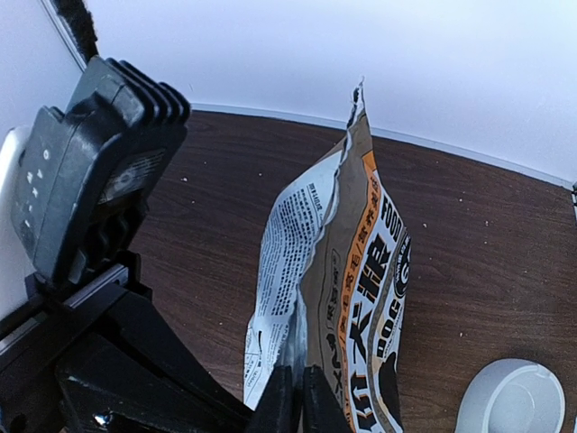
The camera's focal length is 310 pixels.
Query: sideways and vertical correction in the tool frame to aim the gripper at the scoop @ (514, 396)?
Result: 30 cm to the right, 26 cm down
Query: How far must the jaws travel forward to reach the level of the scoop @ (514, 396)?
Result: 11 cm
